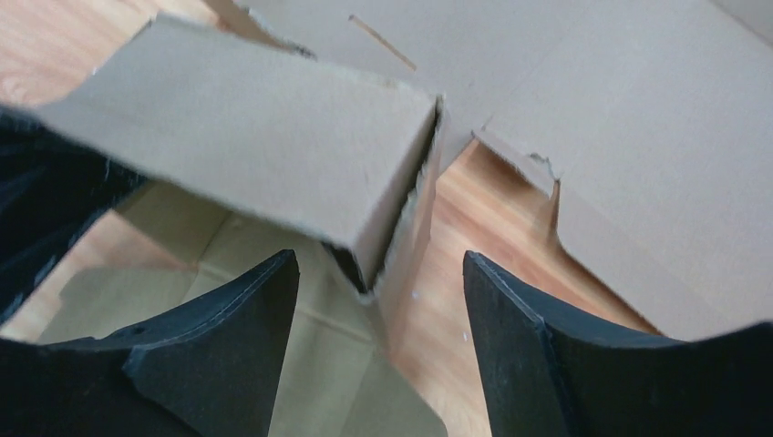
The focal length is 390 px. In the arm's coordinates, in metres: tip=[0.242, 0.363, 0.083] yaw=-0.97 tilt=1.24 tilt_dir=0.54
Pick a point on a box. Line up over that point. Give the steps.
Box: pixel (283, 143)
Spot straight below the gripper: (366, 263)
Error right in the picture ≈ -0.029 m
Error up in the picture ≈ 0.020 m
Picture right, in the arm's axes = (cos(yaw), sin(yaw)) = (cos(-0.97), sin(-0.97)) = (0.565, -0.825)
Picture up, in the arm's axes = (-sin(yaw), cos(yaw)) = (0.825, 0.565)
Move = error right · picture right + error up · picture up = -0.029 · (0.565, -0.825) + 0.020 · (0.825, 0.565) = (0.000, 0.035) m
New position = tip + move = (0.242, 0.363) + (0.000, 0.035) = (0.242, 0.398) m
Length of the move = √(0.000² + 0.035²) = 0.035 m
Lined up to begin with (within 0.02 m)? 0.035 ≥ 0.02, so no
